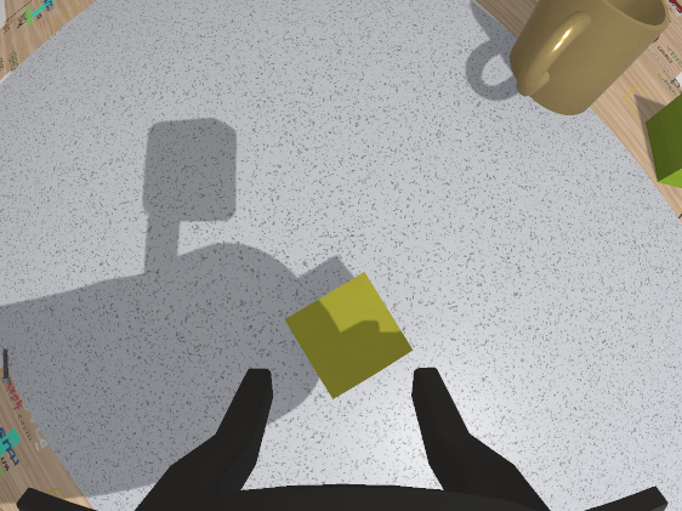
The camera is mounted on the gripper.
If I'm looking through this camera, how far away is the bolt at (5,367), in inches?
6.9 inches.
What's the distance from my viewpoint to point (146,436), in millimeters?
176 millimeters.
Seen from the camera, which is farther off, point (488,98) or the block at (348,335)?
Point (488,98).
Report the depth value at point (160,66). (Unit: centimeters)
21.8 centimeters.
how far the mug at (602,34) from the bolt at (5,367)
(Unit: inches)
15.0 inches.
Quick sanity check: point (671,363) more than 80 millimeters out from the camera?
Yes.
